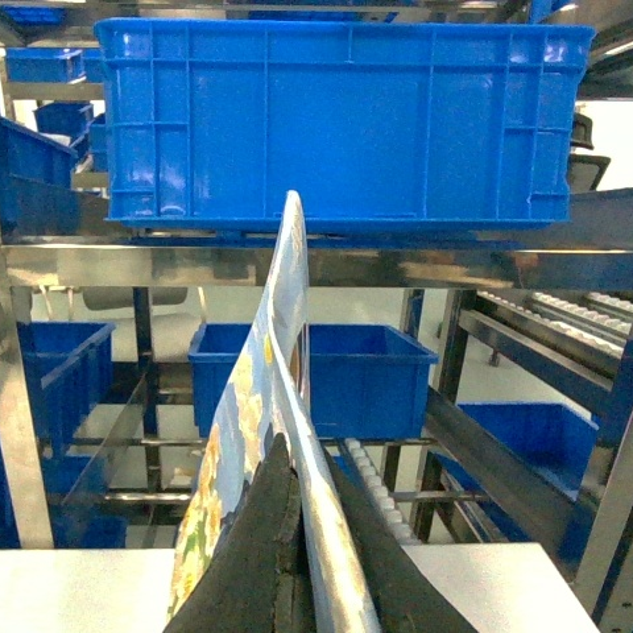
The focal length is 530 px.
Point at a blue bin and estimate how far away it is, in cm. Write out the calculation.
Position in the image: (400, 125)
Edges: (108, 123), (569, 131)
Apparent size = √((569 − 108)² + (131 − 123)²) = 461 px
True size ≈ 38.9 cm
Depth = focal length × true size ÷ apparent size = 530 × 38.9 ÷ 461 = 44.7 cm
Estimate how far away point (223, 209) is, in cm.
45.2
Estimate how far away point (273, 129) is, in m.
0.440
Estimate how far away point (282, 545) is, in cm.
7.1
